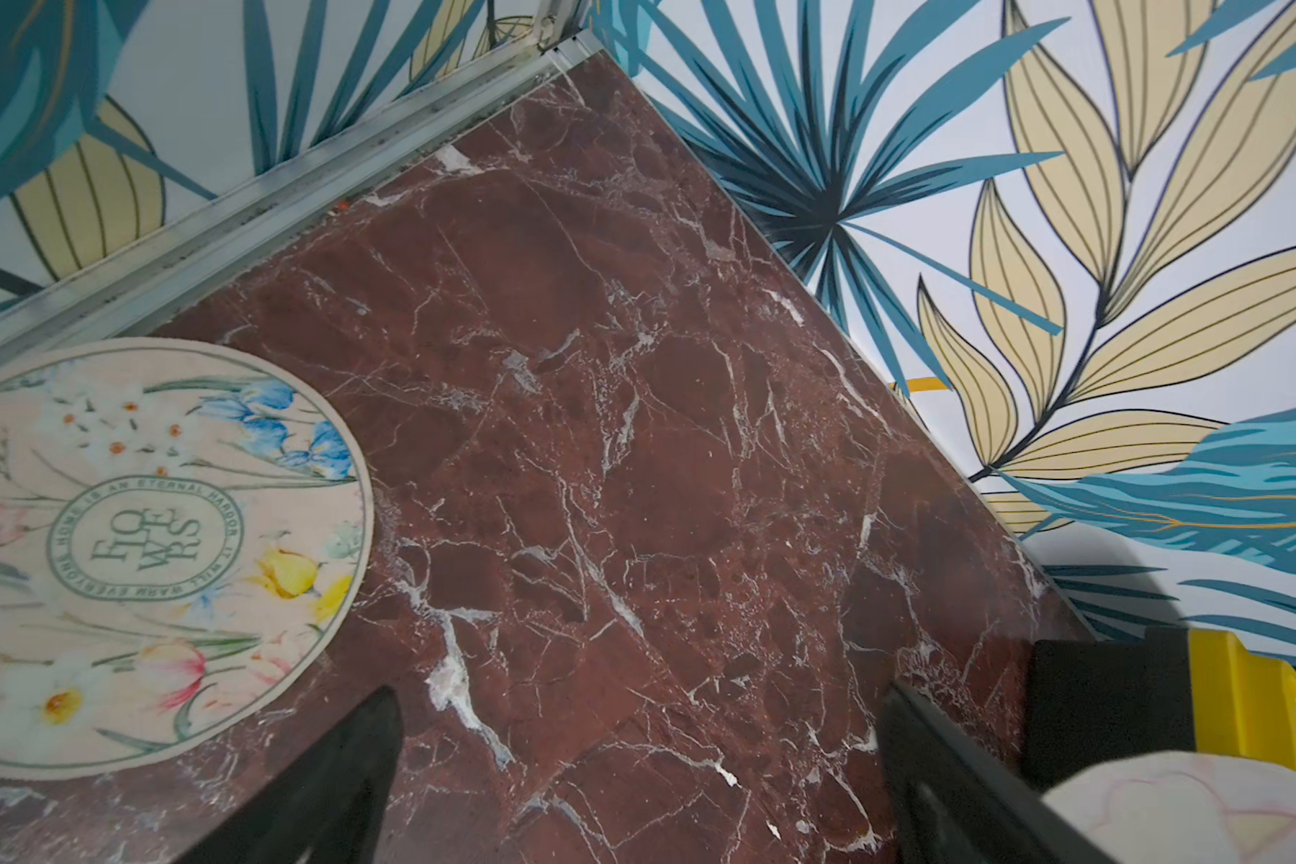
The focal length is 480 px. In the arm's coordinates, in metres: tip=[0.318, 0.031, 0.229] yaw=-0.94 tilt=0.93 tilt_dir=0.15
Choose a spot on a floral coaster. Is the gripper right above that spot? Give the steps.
Floral coaster: pixel (135, 538)
Going straight down, the gripper lands at: (433, 640)
Gap right in the picture ≈ -0.132 m
Gap up in the picture ≈ 0.045 m
Picture right, in the arm's axes = (cos(yaw), sin(yaw)) = (cos(-0.94), sin(-0.94)) = (0.590, -0.808)
Picture up, in the arm's axes = (-sin(yaw), cos(yaw)) = (0.808, 0.590)
Move = gap right × picture right + gap up × picture up = -0.132 × (0.590, -0.808) + 0.045 × (0.808, 0.590) = (-0.042, 0.133) m
New position = tip + move = (0.318, 0.031) + (-0.042, 0.133) = (0.276, 0.164) m
Distance to move = √((-0.042)² + 0.133²) = 0.139 m
Lined up (within 0.02 m)? 0.139 ≥ 0.02, so no
